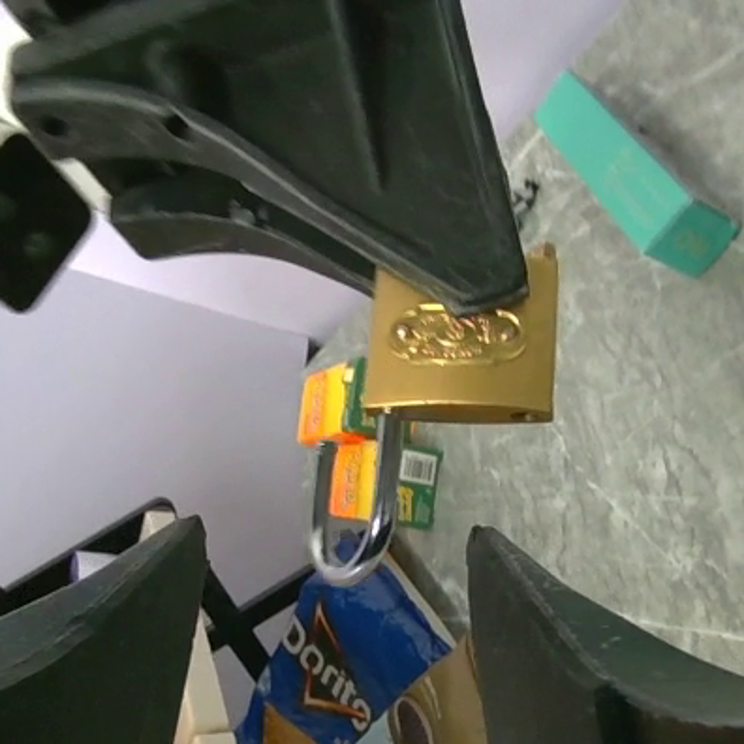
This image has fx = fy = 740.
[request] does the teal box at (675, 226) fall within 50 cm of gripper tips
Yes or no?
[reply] yes
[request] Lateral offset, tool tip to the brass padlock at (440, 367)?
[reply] 2.0 cm to the right
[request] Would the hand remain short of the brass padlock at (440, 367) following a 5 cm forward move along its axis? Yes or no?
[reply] no
